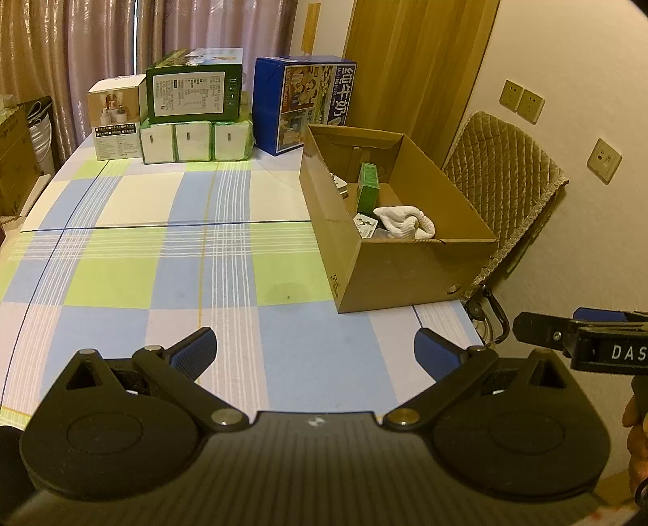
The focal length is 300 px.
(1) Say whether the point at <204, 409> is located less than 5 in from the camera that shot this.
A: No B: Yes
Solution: B
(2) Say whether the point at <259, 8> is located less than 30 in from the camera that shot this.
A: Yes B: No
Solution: B
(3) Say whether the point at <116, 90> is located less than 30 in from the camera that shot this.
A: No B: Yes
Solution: B
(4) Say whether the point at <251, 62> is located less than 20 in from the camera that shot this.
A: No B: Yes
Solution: A
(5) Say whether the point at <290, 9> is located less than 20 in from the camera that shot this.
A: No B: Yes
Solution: A
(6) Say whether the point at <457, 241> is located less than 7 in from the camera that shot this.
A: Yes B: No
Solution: B
